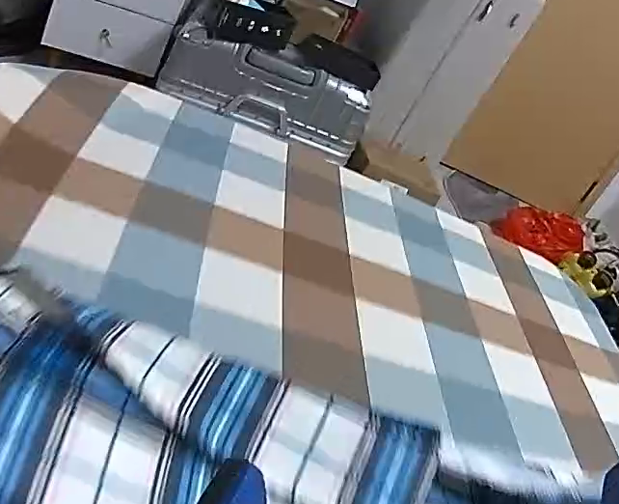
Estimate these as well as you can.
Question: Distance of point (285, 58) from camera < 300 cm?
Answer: yes

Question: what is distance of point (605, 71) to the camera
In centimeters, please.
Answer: ~183.4 cm

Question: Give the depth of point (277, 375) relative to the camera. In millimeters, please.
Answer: ~303 mm

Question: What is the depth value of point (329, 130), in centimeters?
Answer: ~122.9 cm

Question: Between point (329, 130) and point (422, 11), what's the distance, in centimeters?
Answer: ~37.6 cm

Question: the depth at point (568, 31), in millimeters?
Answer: ~1757 mm

